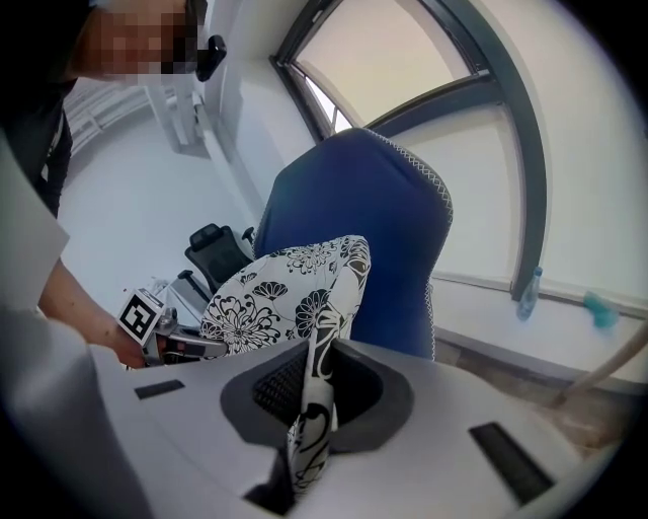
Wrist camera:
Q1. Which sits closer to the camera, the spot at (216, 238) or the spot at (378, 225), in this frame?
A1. the spot at (378, 225)

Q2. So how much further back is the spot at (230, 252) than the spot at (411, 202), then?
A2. 39.2 inches

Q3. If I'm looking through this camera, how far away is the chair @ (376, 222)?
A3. 8.3 inches

